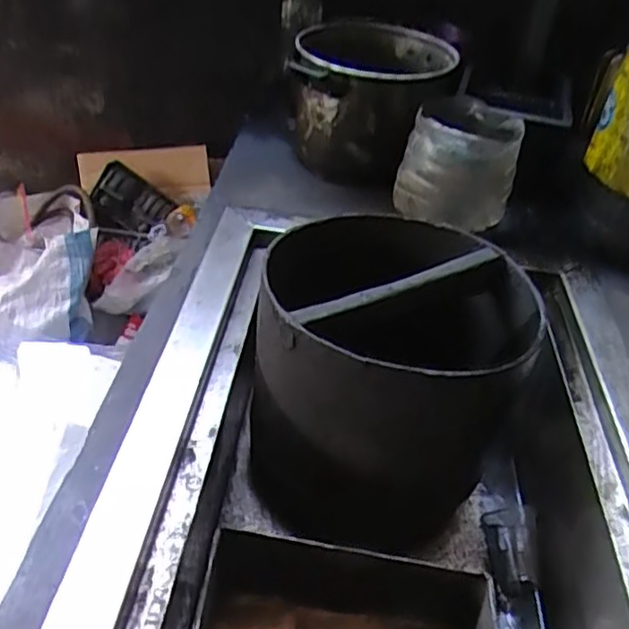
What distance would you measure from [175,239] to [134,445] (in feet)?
2.350

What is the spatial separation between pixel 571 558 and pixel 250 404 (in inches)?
16.64

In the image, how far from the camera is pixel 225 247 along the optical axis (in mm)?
869

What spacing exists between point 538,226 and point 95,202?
3.343ft

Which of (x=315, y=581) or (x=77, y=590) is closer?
(x=315, y=581)

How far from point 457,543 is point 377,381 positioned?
1.022 ft

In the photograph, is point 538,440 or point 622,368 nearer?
point 622,368

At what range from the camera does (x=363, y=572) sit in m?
0.638

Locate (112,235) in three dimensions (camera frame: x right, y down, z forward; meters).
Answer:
(-0.452, -0.177, 1.450)

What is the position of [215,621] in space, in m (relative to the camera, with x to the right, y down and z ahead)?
(-0.103, 0.319, 0.675)

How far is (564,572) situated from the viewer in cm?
69.2

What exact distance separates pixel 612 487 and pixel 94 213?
122.0 centimetres

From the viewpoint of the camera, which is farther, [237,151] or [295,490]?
[237,151]

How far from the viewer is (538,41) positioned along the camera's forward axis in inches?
48.58

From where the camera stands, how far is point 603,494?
64.4cm

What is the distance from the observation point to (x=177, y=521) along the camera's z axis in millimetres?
567

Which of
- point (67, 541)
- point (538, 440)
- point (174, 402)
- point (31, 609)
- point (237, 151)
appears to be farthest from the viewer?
point (237, 151)

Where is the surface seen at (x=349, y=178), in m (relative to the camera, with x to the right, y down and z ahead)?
(0.059, -0.225, 1.076)

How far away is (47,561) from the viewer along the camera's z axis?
503mm

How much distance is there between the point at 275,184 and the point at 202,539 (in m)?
0.572

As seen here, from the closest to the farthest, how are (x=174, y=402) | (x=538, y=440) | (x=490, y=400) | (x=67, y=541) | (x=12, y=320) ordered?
(x=67, y=541)
(x=490, y=400)
(x=174, y=402)
(x=538, y=440)
(x=12, y=320)

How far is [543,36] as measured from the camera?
4.006 feet

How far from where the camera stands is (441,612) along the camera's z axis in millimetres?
665
